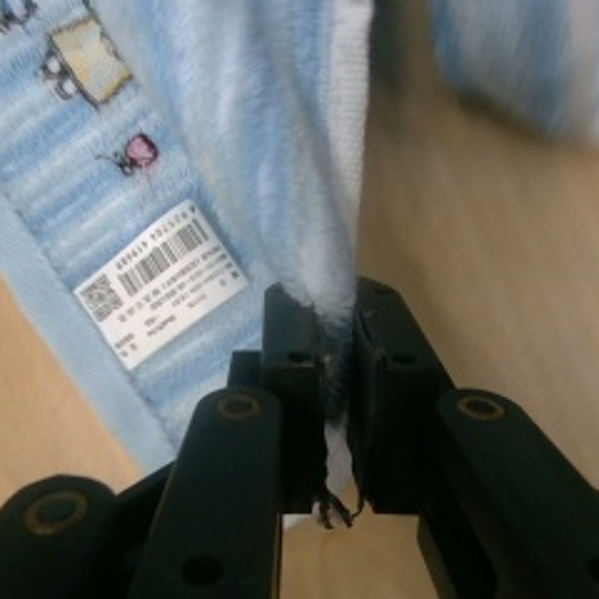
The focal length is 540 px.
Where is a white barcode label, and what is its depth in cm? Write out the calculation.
Pixel: (160, 298)
Edges: (97, 329), (218, 241)
Span in the image = sqrt((218 - 97)^2 + (329 - 241)^2) = 150 px
True span: about 4.1 cm
Depth = focal length * true span / span in the image = 540 * 4.1 / 150 = 14.8 cm
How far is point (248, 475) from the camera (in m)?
0.060
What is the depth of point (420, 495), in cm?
8.0
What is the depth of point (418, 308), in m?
0.143
